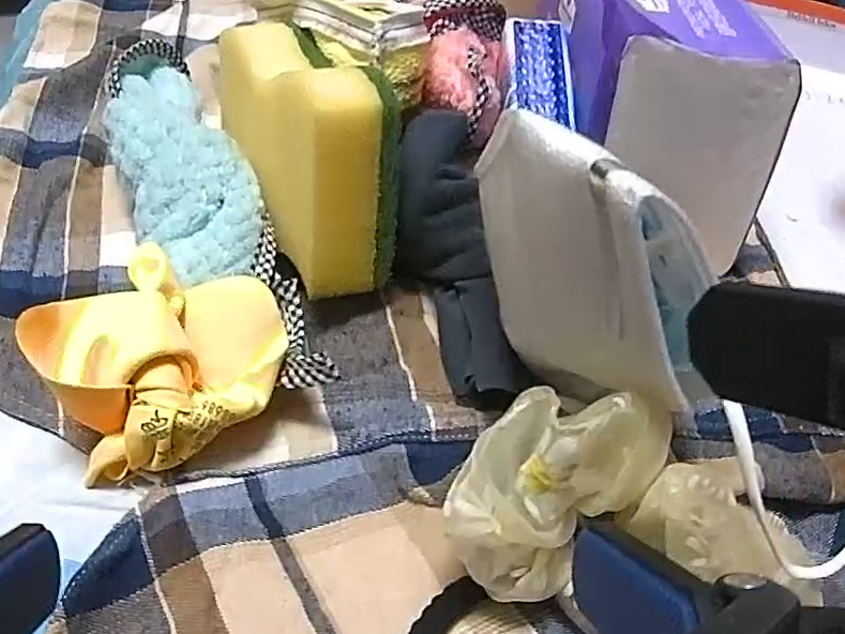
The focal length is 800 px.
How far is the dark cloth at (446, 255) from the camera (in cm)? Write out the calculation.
True span ≈ 9.8 cm
Edges: (413, 116), (482, 407)
Span in the image = √((482 - 413)² + (407 - 116)²) = 299 px
Distance from the camera = focal length × true span / span in the image = 800 × 9.8 / 299 = 26.2 cm
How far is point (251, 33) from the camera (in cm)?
28.3
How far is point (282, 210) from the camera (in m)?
0.26
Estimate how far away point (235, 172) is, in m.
0.27
